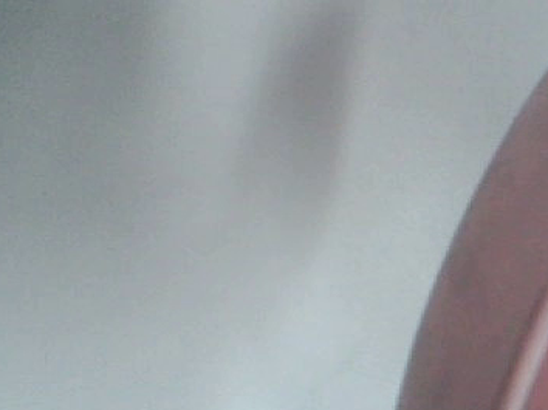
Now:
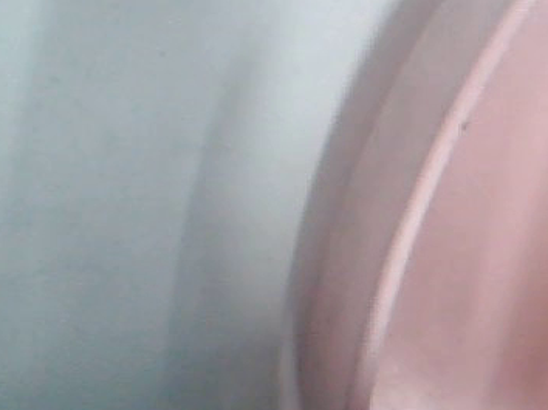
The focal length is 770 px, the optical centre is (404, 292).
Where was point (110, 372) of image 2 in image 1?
out of view
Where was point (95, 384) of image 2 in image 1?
out of view
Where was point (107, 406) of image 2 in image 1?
out of view
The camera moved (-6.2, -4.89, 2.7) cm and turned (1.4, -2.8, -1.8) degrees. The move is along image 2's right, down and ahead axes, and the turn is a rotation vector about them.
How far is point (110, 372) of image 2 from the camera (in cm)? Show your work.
In image 1: out of view, so can't triangulate
Depth ~ 11.1 cm
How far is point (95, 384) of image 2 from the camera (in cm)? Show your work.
In image 1: out of view, so can't triangulate
Depth ~ 11.0 cm
